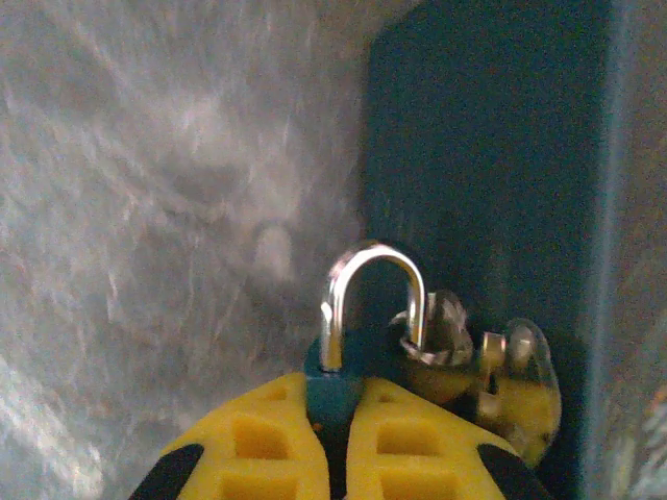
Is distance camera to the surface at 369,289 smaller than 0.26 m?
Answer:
Yes
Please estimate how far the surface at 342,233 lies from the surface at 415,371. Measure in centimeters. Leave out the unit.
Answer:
5.2
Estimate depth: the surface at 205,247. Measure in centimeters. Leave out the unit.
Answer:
11.3
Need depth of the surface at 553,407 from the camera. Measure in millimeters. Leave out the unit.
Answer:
68
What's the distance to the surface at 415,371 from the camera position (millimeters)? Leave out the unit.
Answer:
86
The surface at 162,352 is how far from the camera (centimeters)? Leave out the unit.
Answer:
11.1
